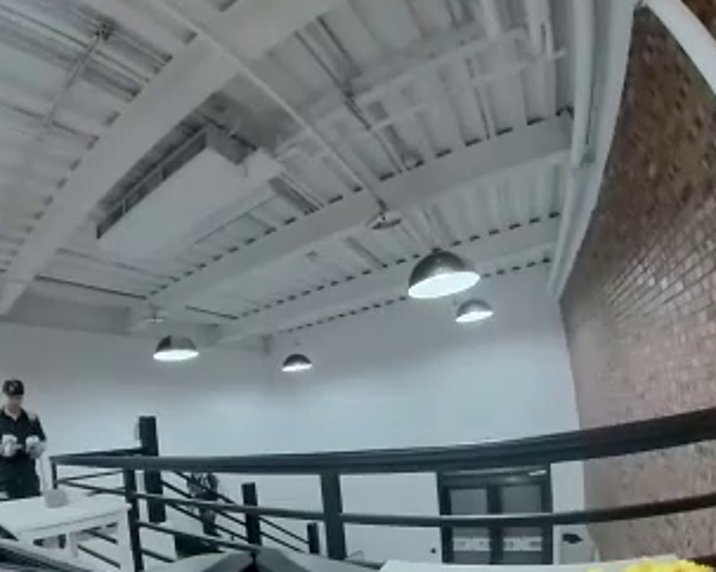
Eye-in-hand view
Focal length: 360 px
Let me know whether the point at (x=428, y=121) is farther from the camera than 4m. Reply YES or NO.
NO
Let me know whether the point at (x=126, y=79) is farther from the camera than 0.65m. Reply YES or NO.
YES
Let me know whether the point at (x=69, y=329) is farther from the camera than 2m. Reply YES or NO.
YES
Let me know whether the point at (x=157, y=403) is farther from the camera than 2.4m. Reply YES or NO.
YES
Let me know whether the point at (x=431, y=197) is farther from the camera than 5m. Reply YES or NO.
NO
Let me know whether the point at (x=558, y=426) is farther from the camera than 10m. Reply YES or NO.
NO
